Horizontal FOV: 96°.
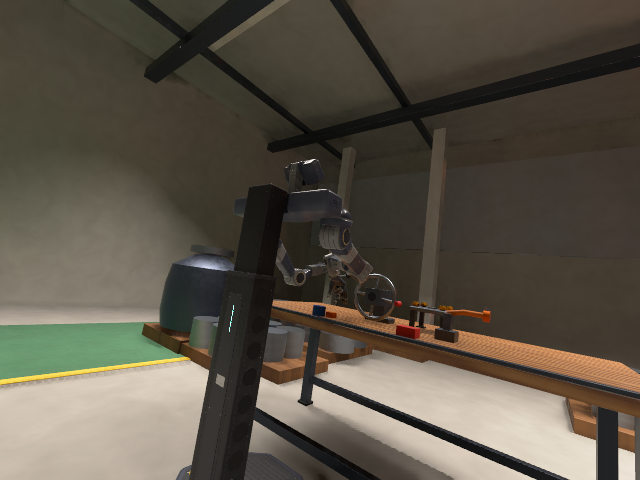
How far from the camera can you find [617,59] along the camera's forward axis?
3.946m

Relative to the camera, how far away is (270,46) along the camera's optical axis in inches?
211.15

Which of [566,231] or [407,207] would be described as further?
[407,207]

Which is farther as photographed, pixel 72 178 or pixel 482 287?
pixel 482 287

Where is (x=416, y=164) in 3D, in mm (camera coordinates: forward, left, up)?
(8467, -2832, 2216)

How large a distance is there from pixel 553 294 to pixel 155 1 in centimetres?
922.8

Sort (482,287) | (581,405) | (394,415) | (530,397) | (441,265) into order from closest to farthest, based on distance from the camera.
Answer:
(394,415), (581,405), (530,397), (482,287), (441,265)

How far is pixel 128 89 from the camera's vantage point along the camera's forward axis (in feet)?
19.018

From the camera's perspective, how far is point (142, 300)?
609.1cm

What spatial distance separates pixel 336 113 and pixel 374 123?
1.378 metres

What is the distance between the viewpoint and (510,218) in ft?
20.624

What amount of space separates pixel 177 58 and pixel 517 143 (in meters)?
7.591

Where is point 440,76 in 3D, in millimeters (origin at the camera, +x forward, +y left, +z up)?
(5505, -2299, 3119)

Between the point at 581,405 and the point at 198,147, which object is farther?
the point at 198,147

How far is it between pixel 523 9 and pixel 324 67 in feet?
10.582

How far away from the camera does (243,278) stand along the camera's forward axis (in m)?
1.028

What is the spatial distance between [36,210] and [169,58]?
11.223 feet

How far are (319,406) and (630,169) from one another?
692.8cm

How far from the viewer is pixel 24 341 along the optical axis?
2.992 meters

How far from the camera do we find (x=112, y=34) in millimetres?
5563

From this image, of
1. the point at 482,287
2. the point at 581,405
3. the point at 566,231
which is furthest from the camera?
the point at 482,287

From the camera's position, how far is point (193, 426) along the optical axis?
1889 mm

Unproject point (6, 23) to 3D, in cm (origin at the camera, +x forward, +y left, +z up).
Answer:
(447.7, 486.5, 335.9)
